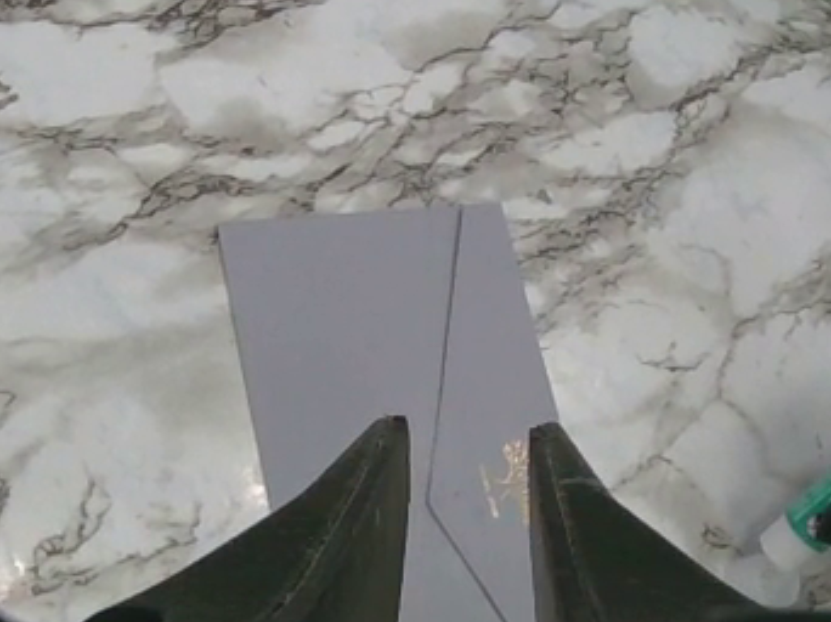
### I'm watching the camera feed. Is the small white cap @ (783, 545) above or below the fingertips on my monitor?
below

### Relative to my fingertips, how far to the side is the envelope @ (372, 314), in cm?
left by 4.1 cm

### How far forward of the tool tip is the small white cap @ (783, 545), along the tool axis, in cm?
7.9 cm

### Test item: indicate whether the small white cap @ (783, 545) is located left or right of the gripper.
right

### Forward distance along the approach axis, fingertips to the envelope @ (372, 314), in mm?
141 mm

